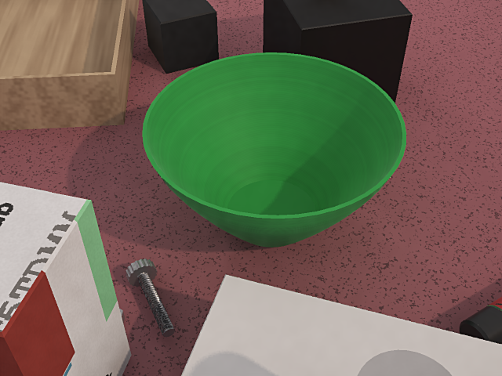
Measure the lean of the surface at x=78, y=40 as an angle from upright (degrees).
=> 90°
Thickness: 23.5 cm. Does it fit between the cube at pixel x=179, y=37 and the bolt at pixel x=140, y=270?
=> no
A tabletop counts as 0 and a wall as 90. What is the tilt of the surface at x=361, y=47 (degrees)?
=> 90°
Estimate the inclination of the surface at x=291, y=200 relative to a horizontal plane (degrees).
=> 0°
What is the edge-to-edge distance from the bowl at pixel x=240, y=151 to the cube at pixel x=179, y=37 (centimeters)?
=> 7.7 cm
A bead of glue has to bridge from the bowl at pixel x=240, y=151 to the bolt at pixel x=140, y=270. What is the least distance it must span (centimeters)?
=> 2.8 cm
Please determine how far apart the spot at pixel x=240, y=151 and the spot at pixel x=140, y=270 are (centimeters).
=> 7.6 cm
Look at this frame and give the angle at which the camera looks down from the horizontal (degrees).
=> 44°
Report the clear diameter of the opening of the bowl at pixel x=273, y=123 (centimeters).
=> 9.9 cm
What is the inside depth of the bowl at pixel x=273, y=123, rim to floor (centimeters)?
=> 4.9 cm
